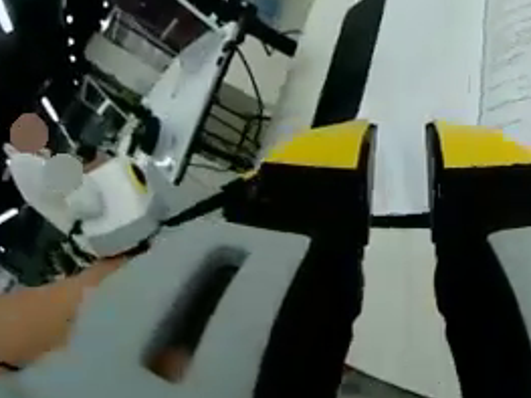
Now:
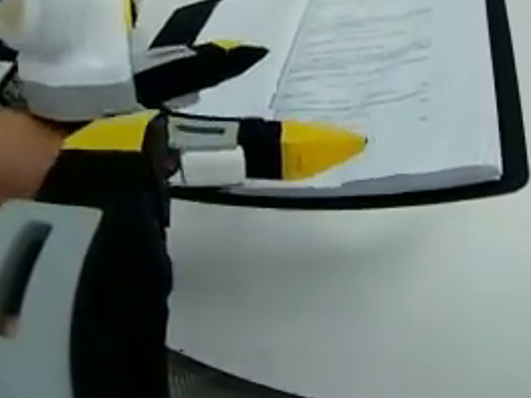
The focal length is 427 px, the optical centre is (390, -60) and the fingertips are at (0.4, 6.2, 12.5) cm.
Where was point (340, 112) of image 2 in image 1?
out of view
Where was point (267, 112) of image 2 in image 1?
[479, 113]
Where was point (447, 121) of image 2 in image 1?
out of view
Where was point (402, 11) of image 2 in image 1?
out of view
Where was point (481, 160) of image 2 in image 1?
out of view
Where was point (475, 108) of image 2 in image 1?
out of view
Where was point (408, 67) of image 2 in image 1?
out of view
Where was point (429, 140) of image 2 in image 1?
out of view
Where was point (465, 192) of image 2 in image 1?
out of view
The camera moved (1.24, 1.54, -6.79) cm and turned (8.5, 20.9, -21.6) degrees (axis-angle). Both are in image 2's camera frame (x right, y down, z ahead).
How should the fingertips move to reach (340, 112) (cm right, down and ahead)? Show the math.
In image 1: out of view, so can't triangulate
Estimated depth ≈ 29.8 cm
Right of the camera ≈ -3.7 cm
Down from the camera ≈ 12.8 cm
Offset = (right, down, depth) - fingertips = (-3.7, 12.8, 29.8) - (0.4, 6.2, 12.5) = (-4.1, 6.6, 17.3) cm
Would the fingertips close on that exact spot? no
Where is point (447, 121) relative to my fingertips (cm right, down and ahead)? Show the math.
In image 1: out of view, so can't triangulate
Estimated depth ≈ 25.4 cm
Right of the camera ≈ 3.7 cm
Down from the camera ≈ 11.6 cm
Offset = (right, down, depth) - fingertips = (3.7, 11.6, 25.4) - (0.4, 6.2, 12.5) = (3.3, 5.4, 12.9) cm
Would the fingertips close on that exact spot? no
